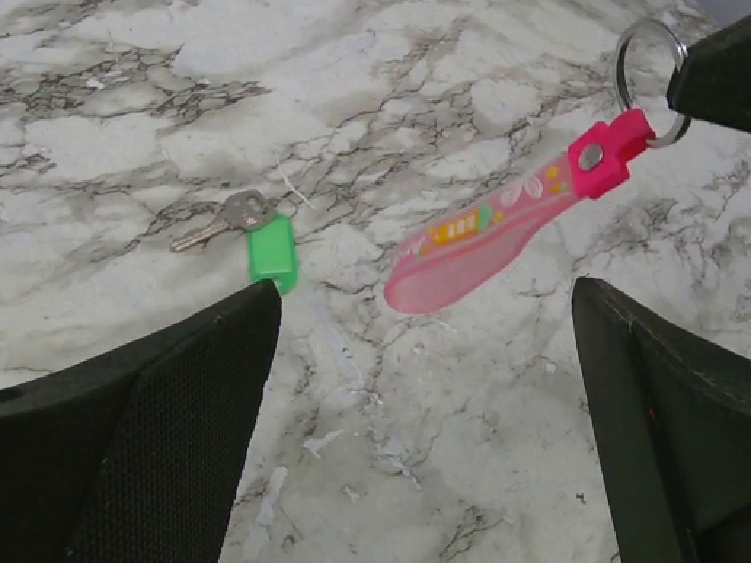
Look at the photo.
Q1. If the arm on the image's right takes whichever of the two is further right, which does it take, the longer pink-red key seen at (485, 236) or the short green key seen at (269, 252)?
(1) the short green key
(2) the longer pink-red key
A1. (2) the longer pink-red key

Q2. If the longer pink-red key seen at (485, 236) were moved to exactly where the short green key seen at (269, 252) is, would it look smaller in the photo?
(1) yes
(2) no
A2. (1) yes

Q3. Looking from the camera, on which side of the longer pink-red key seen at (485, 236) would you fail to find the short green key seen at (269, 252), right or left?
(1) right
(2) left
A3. (1) right

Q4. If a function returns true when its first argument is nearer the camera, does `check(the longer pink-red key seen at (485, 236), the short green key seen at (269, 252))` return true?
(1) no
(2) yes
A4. (2) yes

